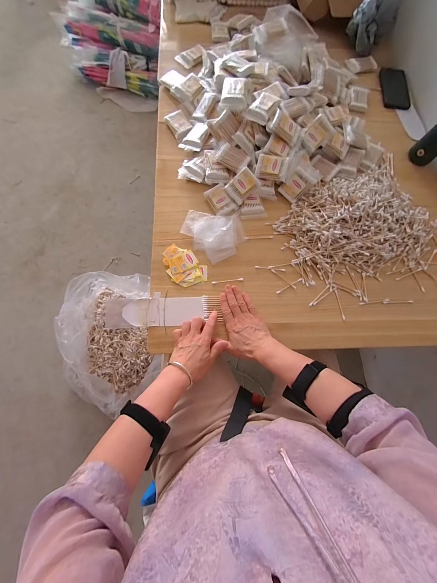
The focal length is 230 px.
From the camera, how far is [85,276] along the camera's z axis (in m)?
0.787

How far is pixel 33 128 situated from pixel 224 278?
4.996 ft

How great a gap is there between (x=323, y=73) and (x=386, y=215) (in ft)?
1.341

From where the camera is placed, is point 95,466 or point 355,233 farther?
point 355,233

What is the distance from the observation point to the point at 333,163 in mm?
581

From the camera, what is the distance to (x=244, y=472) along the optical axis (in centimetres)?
23.9

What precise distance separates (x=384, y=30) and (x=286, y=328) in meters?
0.921

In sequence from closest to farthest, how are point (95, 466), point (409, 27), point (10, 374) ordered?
point (95, 466) → point (409, 27) → point (10, 374)

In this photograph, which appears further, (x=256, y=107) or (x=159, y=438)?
(x=256, y=107)

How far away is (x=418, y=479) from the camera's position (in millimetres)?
228

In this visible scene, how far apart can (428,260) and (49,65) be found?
211.8cm

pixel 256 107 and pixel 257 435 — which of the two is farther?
pixel 256 107

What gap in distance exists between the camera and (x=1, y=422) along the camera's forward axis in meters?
0.928

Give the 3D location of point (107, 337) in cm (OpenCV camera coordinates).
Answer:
(-38.3, 15.6, 80.9)

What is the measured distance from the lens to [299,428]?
1.000ft

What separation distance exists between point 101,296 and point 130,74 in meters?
1.214

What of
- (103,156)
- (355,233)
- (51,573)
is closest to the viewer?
(51,573)

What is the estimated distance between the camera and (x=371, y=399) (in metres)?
0.313

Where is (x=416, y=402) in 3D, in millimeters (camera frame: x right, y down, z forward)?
(555, 310, 659)

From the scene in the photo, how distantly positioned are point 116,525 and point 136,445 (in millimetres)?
73

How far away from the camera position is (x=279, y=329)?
50.1cm

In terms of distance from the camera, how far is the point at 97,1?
44.87 inches

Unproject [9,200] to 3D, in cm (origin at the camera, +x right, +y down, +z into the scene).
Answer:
(-105.2, -46.2, 115.8)
